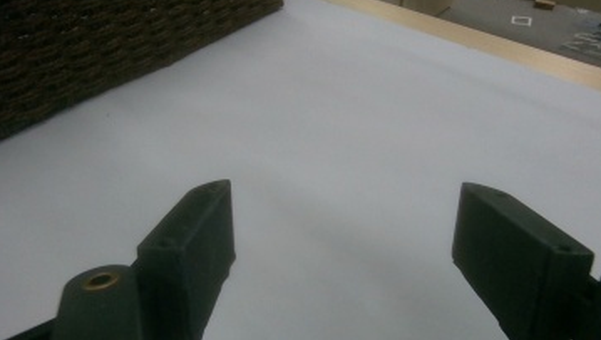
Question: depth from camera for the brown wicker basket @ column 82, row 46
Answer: 320 mm

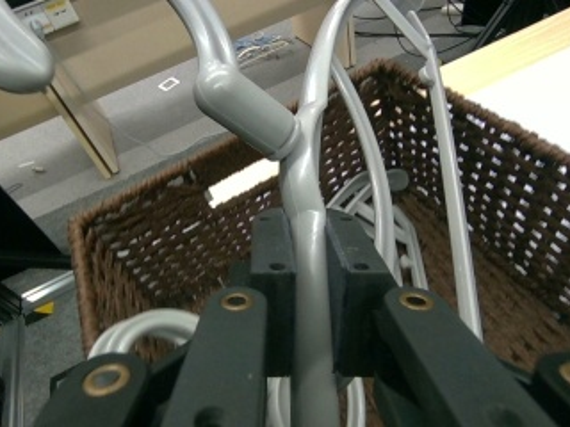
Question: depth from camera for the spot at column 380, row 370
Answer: 76 mm

